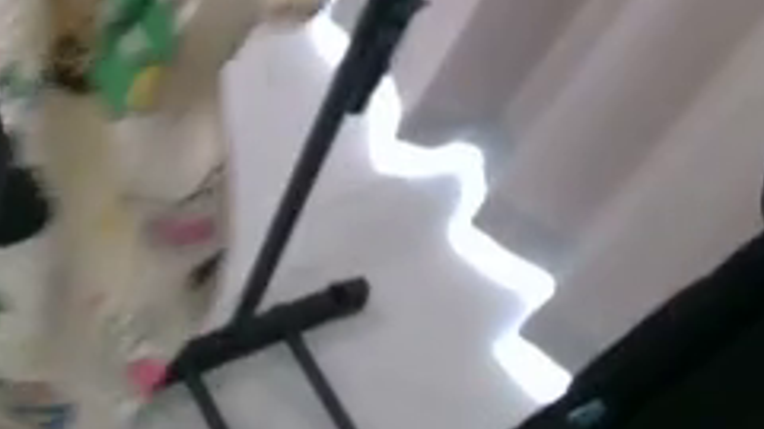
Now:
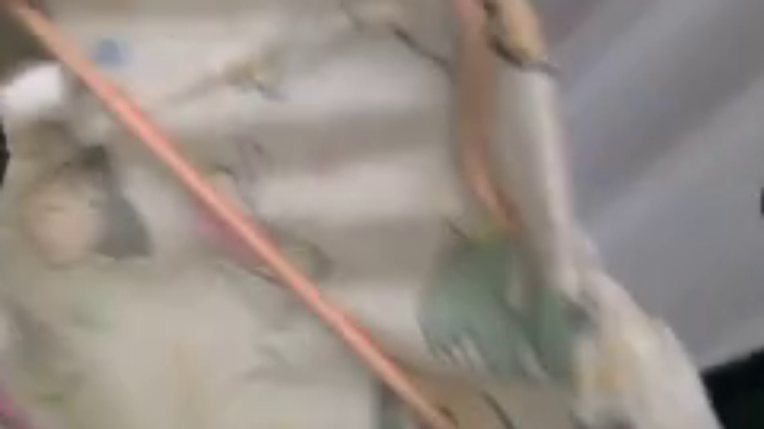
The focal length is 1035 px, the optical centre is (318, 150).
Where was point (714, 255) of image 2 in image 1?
[708, 239]
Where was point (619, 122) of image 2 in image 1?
[597, 130]
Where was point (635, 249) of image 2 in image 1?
[631, 247]
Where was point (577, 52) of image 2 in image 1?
[548, 70]
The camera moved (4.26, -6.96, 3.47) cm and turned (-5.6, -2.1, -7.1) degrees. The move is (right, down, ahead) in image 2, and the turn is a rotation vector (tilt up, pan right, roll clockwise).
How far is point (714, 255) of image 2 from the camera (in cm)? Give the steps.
Match in image 1: (708, 239)
Lens distortion: small
Without the rotation = (708, 239) rotated by (5.6, 2.1, 7.1) degrees = (741, 189)
Shift in y = 189 − 255 = -66 px
Pixels from centre = 189 − 150 = 39 px
Depth = (focal length × move down − pixels from centre × move ahead) / shift = (1035 × (-6.96) − 39 × 3.47) / (-66) = (-7203.6 − 135.33) / (-66) = -7338.93 / (-66) = 111.2 cm
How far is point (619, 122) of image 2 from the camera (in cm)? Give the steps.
Match in image 1: (597, 130)
Lens distortion: small
Without the rotation = (597, 130) rotated by (5.6, 2.1, 7.1) degrees = (646, 65)
Shift in y = 65 − 122 = -57 px
Pixels from centre = 65 − 150 = -85 px
Depth = (focal length × move down − pixels from centre × move ahead) / shift = (1035 × (-6.96) − (-85) × 3.47) / (-57) = (-7203.6 − (-294.95)) / (-57) = -6908.65 / (-57) = 121.2 cm
